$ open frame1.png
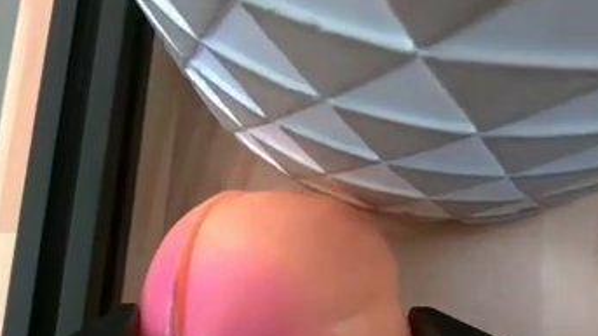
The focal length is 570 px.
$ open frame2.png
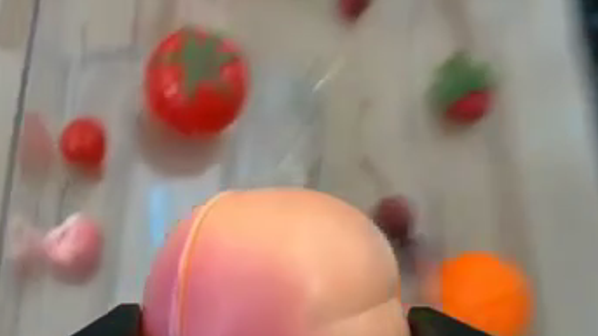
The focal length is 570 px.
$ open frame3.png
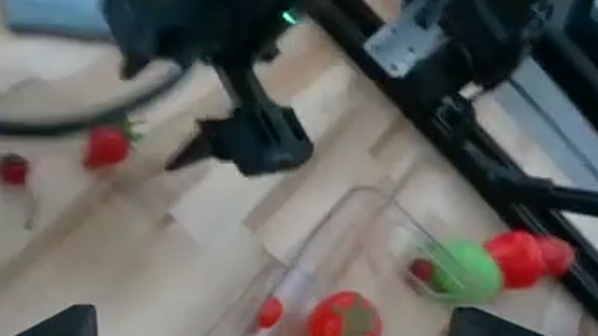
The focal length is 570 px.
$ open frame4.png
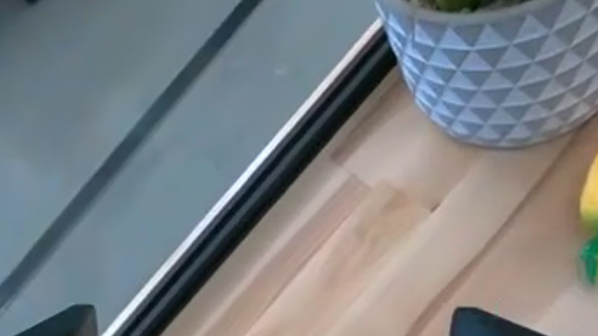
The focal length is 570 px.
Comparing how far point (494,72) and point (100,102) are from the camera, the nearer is point (494,72).
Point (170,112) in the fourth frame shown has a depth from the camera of 69.0 inches.
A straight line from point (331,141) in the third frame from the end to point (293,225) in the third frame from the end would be 10.0 inches long.
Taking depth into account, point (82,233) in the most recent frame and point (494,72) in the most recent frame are 61.8 inches apart.
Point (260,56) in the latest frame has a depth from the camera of 67.4 inches.
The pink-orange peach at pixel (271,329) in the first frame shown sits 3.6 inches from the camera.
